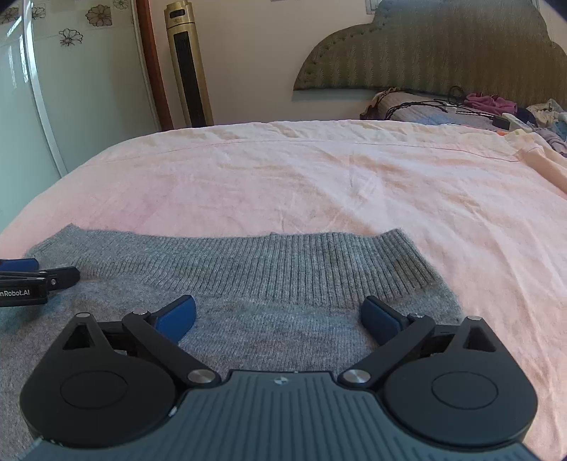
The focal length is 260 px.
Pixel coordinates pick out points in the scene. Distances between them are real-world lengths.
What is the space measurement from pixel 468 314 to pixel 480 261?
52 millimetres

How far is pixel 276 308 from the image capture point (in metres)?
0.123

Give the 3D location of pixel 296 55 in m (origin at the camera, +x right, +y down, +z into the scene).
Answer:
(0.070, -0.837, 0.999)

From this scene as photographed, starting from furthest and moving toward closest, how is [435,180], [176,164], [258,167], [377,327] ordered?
[176,164], [258,167], [435,180], [377,327]

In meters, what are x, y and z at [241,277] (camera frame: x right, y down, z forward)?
(-0.023, 0.022, 0.148)

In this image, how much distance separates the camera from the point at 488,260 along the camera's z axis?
0.152m

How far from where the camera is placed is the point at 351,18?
0.840 m

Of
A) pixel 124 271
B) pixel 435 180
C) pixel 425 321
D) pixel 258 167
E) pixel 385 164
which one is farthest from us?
pixel 258 167

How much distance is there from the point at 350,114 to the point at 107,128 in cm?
112.2

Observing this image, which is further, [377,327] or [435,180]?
[435,180]

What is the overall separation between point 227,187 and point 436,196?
22.4 cm

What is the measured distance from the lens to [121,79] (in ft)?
3.016

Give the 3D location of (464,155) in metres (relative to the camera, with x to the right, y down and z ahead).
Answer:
(0.267, -0.120, 0.303)

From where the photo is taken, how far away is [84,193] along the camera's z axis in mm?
357

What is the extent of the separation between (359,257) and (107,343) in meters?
0.131

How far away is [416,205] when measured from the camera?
220 millimetres

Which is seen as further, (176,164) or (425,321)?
(176,164)

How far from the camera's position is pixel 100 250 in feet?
0.655

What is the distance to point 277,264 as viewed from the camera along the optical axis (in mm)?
150

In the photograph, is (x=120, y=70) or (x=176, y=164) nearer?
(x=176, y=164)

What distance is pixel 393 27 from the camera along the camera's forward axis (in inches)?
31.66

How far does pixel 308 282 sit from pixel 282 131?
14.79 inches

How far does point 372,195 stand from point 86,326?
0.796 ft
